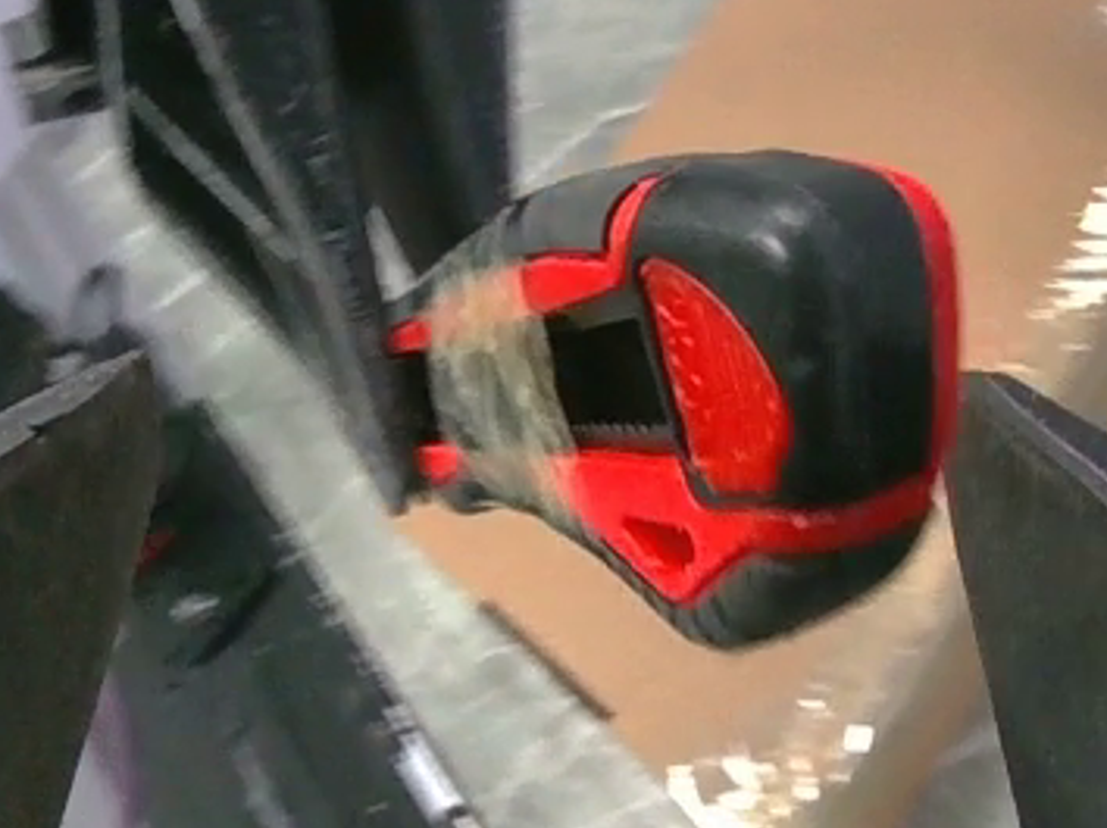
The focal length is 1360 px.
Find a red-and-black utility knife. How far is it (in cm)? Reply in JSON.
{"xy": [695, 298], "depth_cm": 9.4}
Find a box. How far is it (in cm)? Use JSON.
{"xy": [1092, 101], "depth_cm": 37.4}
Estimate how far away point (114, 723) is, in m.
0.57
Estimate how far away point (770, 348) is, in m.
0.09
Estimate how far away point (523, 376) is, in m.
0.13
